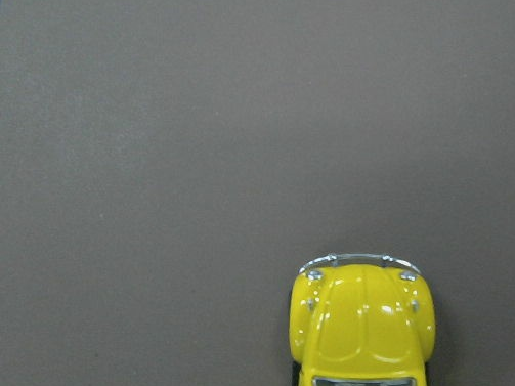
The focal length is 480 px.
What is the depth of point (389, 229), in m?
0.183
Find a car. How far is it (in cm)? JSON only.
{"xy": [362, 323], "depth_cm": 13.3}
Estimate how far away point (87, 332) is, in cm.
17.2
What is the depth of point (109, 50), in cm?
20.6
